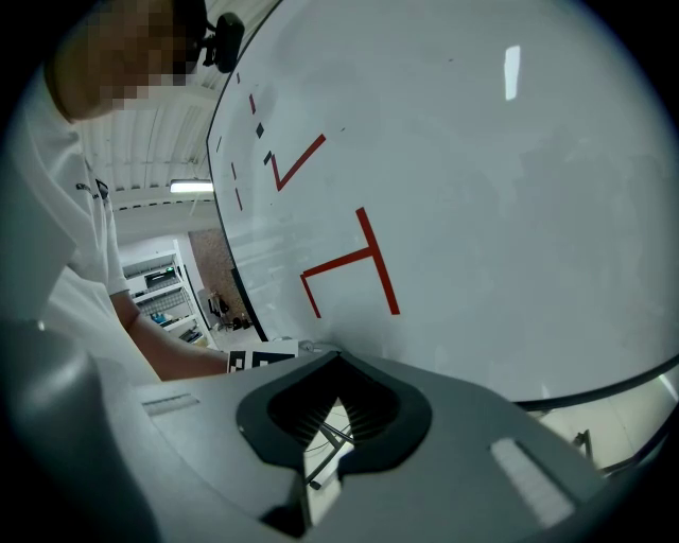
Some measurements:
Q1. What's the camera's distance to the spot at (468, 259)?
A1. 4.4 inches

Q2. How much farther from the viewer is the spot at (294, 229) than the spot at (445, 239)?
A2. 4.6 inches

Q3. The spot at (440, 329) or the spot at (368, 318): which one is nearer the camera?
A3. the spot at (440, 329)

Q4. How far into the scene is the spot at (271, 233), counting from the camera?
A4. 11.2 inches

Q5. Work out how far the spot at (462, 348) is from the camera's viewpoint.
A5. 5.2 inches

